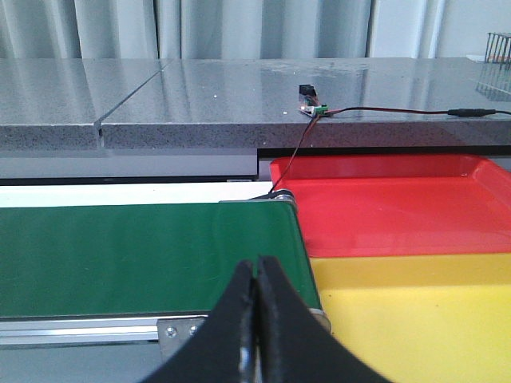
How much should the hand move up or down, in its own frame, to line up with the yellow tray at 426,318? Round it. 16cm down
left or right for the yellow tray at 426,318 right
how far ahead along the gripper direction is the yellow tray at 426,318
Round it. 17cm
